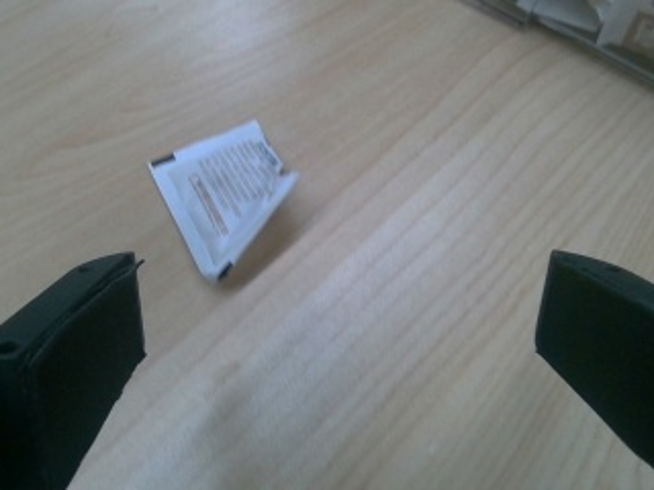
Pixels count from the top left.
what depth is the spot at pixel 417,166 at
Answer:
Roughly 187 millimetres.
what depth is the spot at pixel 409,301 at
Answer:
Roughly 160 millimetres.
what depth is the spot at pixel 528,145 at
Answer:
Roughly 194 millimetres.
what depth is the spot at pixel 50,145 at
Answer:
Roughly 186 millimetres.
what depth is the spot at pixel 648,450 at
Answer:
Roughly 76 millimetres.
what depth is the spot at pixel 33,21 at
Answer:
Roughly 224 millimetres.
